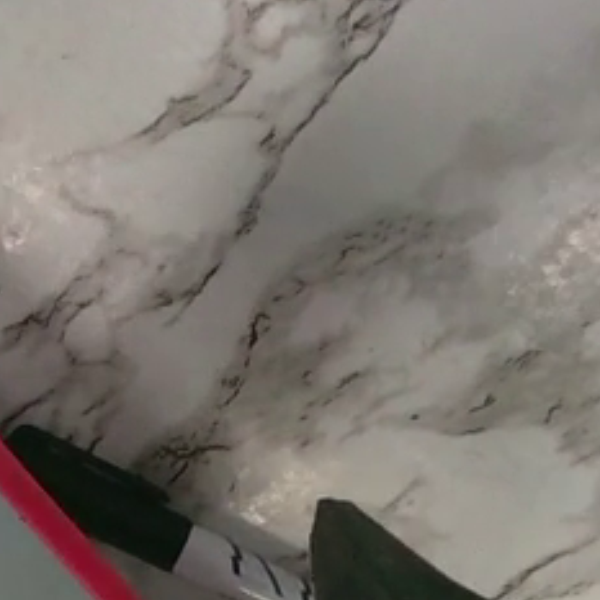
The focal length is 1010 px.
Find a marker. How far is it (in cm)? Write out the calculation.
Location: (114, 506)
Endpoints: (149, 566), (177, 510)
Span in pixels = √((177 − 149)² + (566 − 510)²) = 63 px
True span ≈ 1.2 cm
Distance = focal length × true span ÷ span in pixels = 1010 × 1.2 ÷ 63 = 19.2 cm
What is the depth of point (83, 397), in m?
0.196
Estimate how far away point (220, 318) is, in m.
0.187
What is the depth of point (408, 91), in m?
0.169
